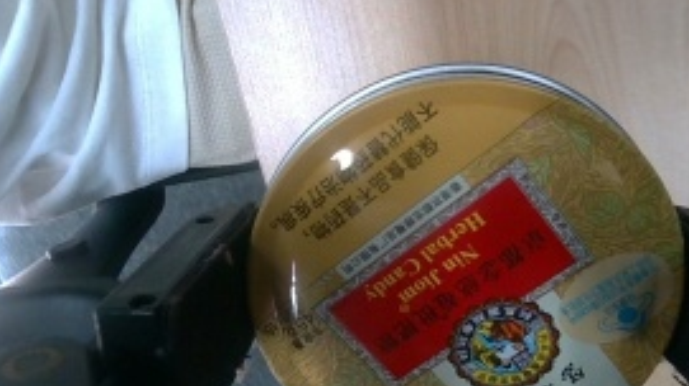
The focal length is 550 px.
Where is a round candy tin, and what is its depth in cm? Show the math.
Pixel: (466, 239)
Endpoints: (252, 266), (682, 266)
Size in pixels = 682 - 252 = 430 px
Physical size ≈ 6.5 cm
Distance = focal length × physical size / size in pixels = 550 × 6.5 / 430 = 8.3 cm
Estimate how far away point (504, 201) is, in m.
0.079
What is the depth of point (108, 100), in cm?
25.7
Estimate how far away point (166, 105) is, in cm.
27.2
